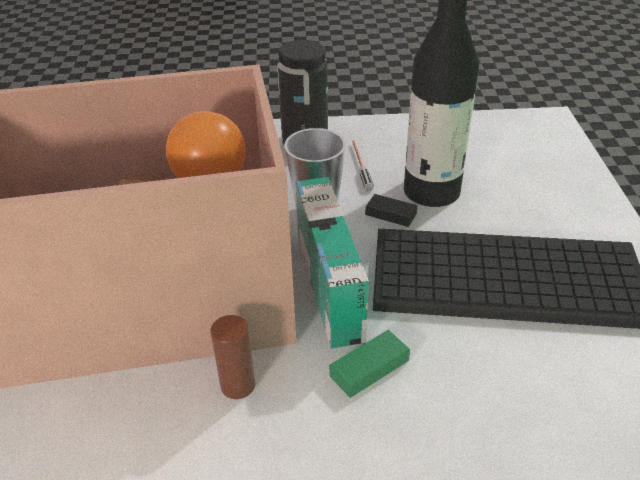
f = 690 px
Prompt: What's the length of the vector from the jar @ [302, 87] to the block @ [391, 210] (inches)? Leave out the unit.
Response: 8.2

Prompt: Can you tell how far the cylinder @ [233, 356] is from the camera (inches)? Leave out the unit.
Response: 24.6

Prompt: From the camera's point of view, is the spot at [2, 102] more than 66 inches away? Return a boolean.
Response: false

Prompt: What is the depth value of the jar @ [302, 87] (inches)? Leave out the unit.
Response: 36.1

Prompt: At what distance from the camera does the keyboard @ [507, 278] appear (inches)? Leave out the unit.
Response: 30.1

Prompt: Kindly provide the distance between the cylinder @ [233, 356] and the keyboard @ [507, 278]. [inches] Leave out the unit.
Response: 12.8

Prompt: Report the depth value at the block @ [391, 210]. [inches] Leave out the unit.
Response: 34.0

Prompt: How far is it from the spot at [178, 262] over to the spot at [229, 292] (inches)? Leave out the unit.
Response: 2.4

